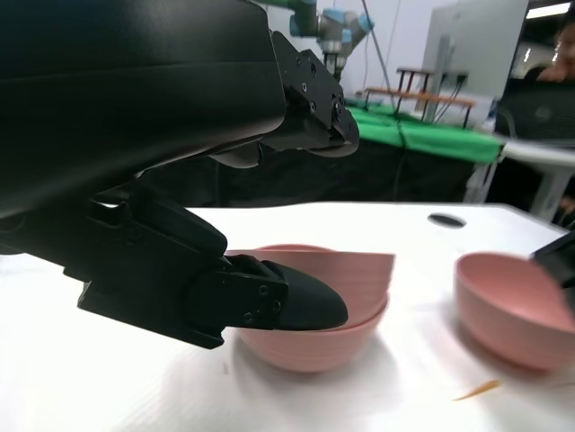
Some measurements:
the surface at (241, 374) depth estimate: 24.2 centimetres
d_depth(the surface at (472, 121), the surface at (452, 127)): 29.0 centimetres
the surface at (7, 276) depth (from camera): 31.1 centimetres
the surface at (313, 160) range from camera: 92.3 centimetres
